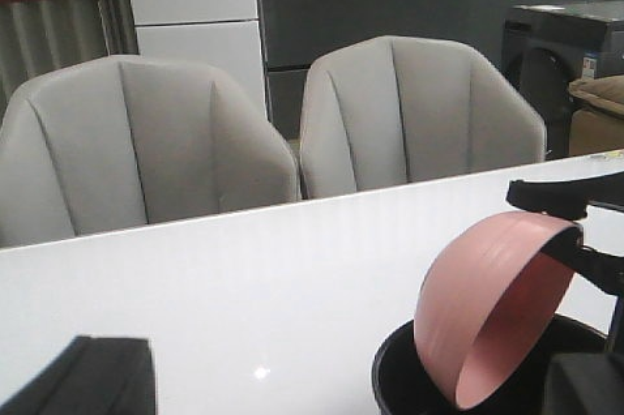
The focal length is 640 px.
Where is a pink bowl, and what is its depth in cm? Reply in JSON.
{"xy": [491, 291], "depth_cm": 34.2}
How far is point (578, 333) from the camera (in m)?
0.450
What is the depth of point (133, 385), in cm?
8.9
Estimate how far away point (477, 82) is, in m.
1.176
